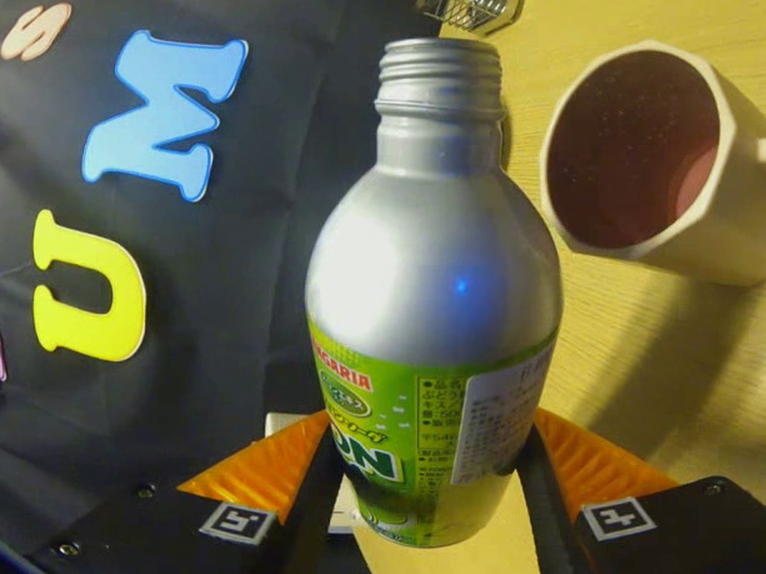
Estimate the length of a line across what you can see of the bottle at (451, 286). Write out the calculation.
Actual size ≈ 5.8 cm
Endpoints: (307, 317), (559, 264)
Size in pixels = √((559 − 307)² + (317 − 264)²) = 258 px
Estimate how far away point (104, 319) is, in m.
0.59
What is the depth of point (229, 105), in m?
0.68
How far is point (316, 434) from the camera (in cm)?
12.1
